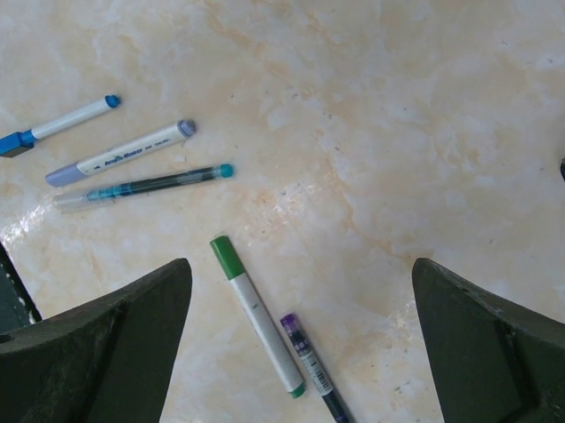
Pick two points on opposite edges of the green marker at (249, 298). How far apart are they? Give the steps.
Actual span ≈ 12.3 cm
Endpoints: (217, 237), (300, 395)
Span in the image = √((300 − 217)² + (395 − 237)²) = 178 px
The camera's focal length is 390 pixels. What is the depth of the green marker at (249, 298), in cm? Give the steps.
Distance from the camera = focal length × actual span ÷ span in the image = 390 × 12.3 ÷ 178 = 26.9 cm
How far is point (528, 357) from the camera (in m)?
0.072
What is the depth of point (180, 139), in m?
0.274
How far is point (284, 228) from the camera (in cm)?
26.8
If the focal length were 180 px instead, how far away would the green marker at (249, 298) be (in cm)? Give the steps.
Distance from the camera = focal length × actual span ÷ span in the image = 180 × 12.3 ÷ 178 = 12.4 cm
